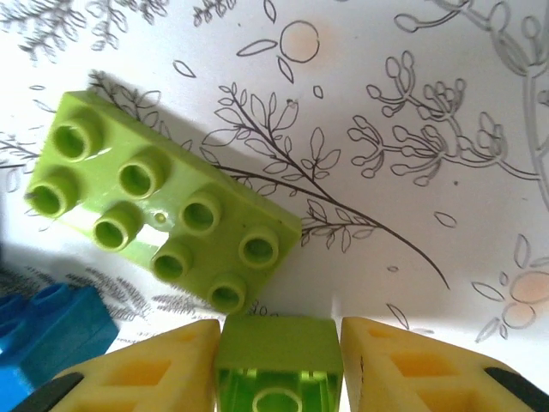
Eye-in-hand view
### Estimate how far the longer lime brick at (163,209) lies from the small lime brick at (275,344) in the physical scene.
4.4 centimetres

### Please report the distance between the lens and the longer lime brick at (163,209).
8.2 centimetres

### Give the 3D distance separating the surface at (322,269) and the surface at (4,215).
9.2 centimetres

